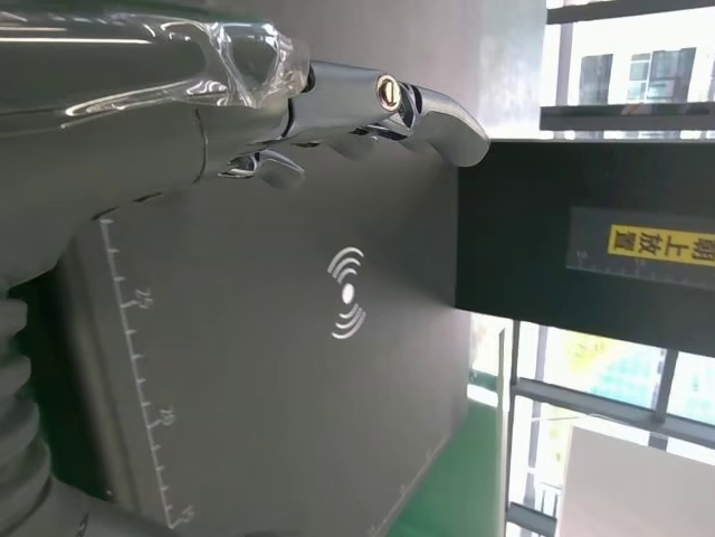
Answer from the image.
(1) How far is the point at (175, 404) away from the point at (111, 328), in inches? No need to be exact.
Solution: The distance from the point at (175, 404) to the point at (111, 328) is 2 in.
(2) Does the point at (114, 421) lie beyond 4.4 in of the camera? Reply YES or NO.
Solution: YES
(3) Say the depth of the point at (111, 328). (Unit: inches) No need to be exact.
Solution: In this image, the depth of the point at (111, 328) is roughly 6 in.
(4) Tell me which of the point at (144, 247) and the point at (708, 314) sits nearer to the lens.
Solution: Out of the point at (144, 247) and the point at (708, 314), closest to the camera is the point at (144, 247).
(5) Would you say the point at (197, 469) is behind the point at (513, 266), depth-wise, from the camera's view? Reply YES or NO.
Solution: NO
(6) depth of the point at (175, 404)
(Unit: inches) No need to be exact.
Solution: From the viewpoint of this photo, the point at (175, 404) is 8 in away.
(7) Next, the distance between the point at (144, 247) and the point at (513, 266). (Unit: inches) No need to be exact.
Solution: Going straight from the point at (144, 247) to the point at (513, 266) covers 12 in.
